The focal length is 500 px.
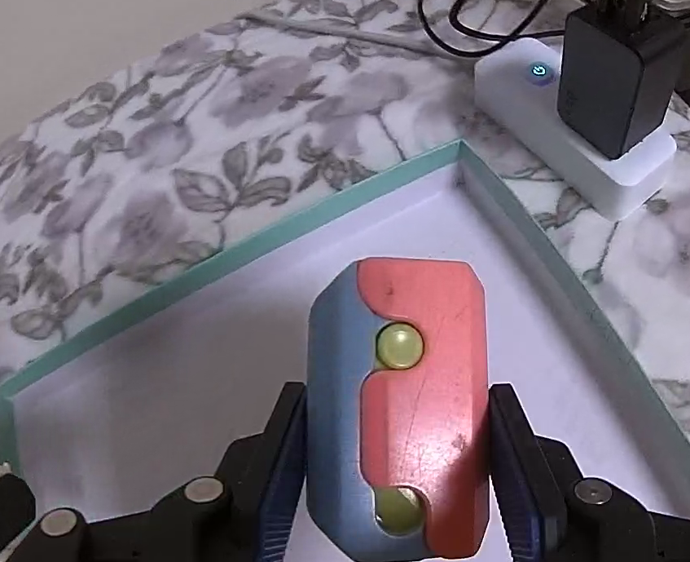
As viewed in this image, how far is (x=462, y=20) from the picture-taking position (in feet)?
1.034

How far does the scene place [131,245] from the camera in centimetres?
28.6

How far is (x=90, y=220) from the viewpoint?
12.18 inches

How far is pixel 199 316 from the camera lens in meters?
0.247

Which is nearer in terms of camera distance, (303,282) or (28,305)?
(303,282)

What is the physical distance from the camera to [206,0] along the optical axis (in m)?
0.386

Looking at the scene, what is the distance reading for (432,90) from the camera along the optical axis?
28.3 cm

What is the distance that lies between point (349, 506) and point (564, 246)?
0.561 ft

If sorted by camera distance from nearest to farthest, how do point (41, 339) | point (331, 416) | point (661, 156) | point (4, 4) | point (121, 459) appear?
1. point (331, 416)
2. point (661, 156)
3. point (121, 459)
4. point (41, 339)
5. point (4, 4)

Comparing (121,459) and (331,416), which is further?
(121,459)

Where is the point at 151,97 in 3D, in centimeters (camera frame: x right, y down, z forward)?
(-15.7, -14.3, 36.0)

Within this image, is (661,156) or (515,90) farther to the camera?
(515,90)

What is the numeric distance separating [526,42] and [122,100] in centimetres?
31.4

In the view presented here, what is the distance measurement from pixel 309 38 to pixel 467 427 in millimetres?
326

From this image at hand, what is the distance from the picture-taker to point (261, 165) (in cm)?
28.9

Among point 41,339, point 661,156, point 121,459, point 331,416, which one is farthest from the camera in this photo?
point 41,339

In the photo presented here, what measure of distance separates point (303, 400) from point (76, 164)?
0.332 metres

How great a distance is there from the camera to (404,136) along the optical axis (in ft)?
0.888

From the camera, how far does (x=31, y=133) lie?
15.64 inches

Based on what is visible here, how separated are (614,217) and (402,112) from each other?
0.134 metres

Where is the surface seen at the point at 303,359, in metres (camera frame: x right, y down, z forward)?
(-0.019, 0.035, 0.223)

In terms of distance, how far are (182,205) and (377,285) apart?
21.5 cm

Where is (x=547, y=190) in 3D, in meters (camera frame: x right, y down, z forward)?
(0.101, -0.045, 0.235)
